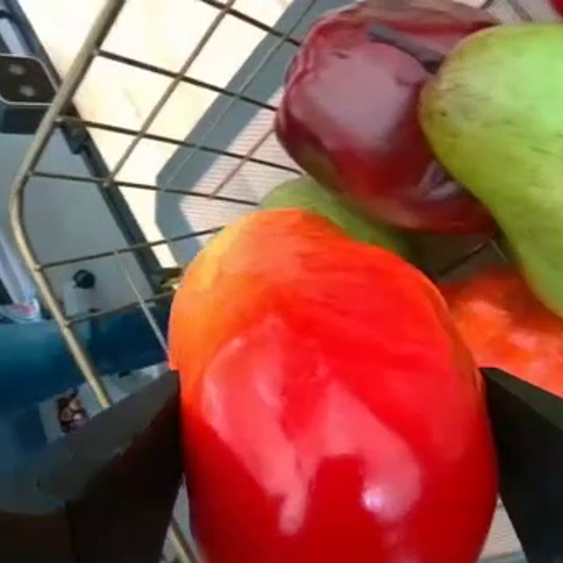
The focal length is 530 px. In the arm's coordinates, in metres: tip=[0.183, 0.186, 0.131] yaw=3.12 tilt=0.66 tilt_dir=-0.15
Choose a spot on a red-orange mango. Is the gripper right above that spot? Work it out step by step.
Red-orange mango: at (335, 409)
Spot straight below the gripper: (329, 389)
Gap right in the image ≈ 0.019 m
Gap up in the image ≈ 0.013 m (as if seen from straight overhead; perspective puts the point's pixel below the landing spot)
Image right, in the arm's axes = (cos(yaw), sin(yaw)) = (cos(3.12), sin(3.12)) = (-1.000, 0.022)
Image up, in the arm's axes = (-sin(yaw), cos(yaw)) = (-0.022, -1.000)
Move = gap right × image right + gap up × image up = 0.019 × (-1.000, 0.022) + 0.013 × (-0.022, -1.000) = (-0.019, -0.013) m
Goal = tip + move = (0.183, 0.186) + (-0.019, -0.013) = (0.164, 0.173) m
Length of the move = √((-0.019)² + (-0.013)²) = 0.023 m
Lined up (within 0.02 m)? 0.023 ≥ 0.02, so no
